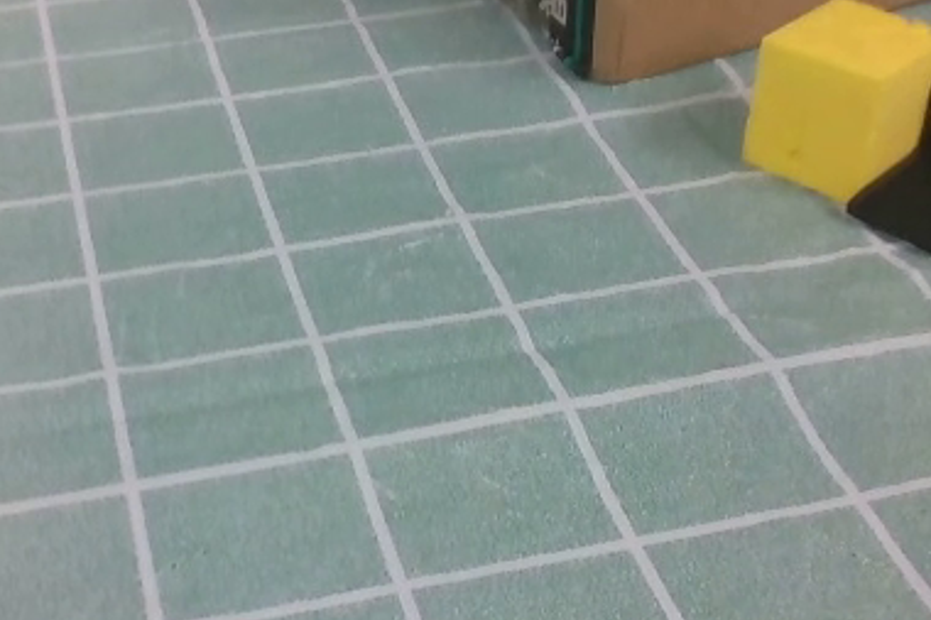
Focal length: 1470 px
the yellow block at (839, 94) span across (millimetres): 44
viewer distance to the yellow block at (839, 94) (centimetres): 38.4
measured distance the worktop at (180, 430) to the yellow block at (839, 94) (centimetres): 19.2
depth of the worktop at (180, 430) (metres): 0.341
